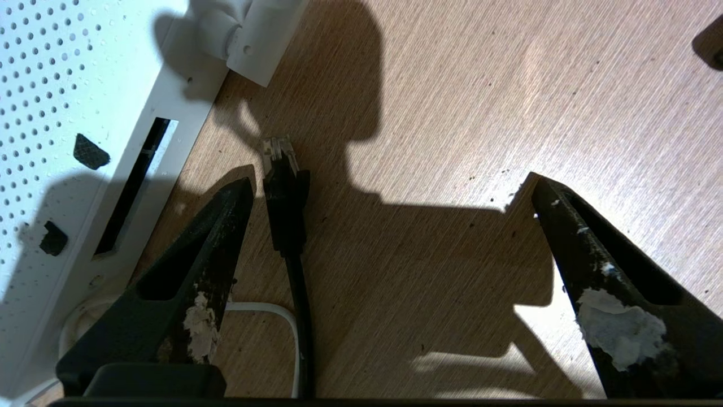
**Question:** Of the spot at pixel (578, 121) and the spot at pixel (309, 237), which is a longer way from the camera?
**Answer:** the spot at pixel (309, 237)

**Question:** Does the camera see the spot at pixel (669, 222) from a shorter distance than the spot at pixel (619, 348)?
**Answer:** no

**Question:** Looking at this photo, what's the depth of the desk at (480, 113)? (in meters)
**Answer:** around 0.127 m

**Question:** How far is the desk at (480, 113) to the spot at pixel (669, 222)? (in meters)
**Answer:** around 0.073 m

